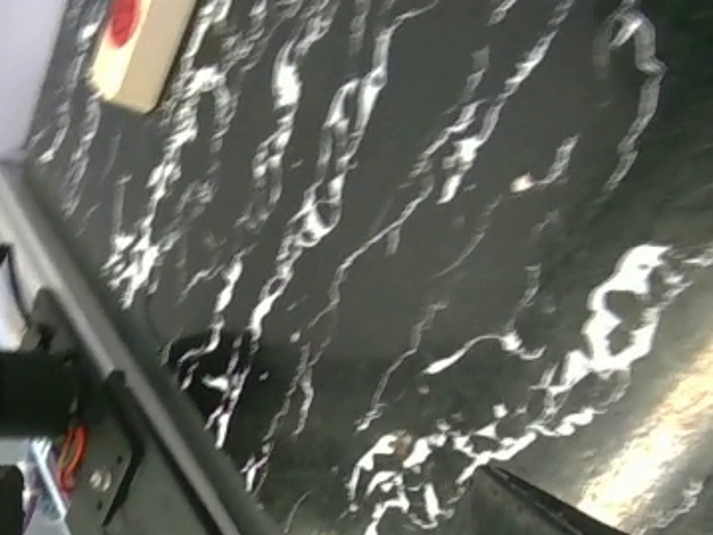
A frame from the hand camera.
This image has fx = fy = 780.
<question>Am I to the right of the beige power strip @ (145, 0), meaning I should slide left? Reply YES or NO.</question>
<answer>YES</answer>
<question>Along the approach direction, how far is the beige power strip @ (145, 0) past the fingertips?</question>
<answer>Still 38.3 centimetres.</answer>
